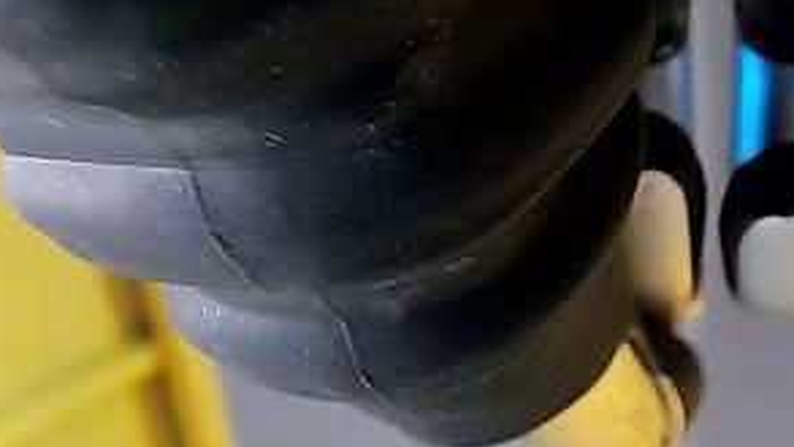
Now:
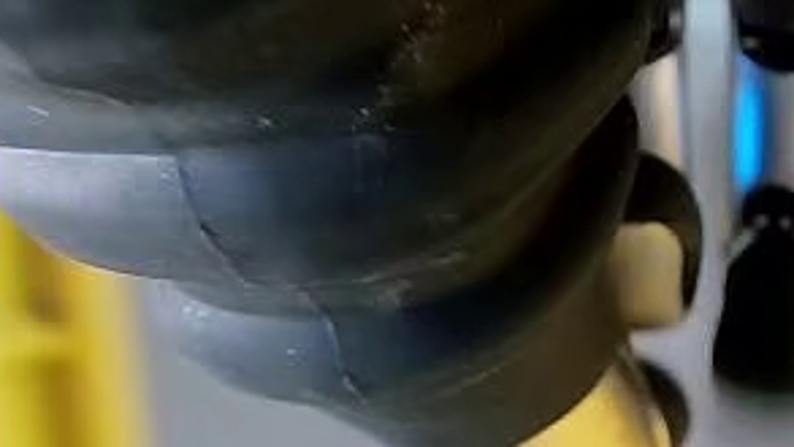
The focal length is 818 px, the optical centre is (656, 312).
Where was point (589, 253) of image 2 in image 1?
on the gripper
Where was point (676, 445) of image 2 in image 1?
on the gripper
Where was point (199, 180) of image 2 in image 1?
on the gripper
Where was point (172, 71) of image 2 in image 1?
on the gripper
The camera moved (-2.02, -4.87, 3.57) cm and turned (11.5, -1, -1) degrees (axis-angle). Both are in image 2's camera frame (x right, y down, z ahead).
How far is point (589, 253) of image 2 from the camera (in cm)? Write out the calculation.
Match in image 1: it moves with the camera, so can't triangulate
Estimated depth ≈ 8.2 cm
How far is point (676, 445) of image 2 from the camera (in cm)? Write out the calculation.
Match in image 1: it moves with the camera, so can't triangulate
Estimated depth ≈ 12.8 cm
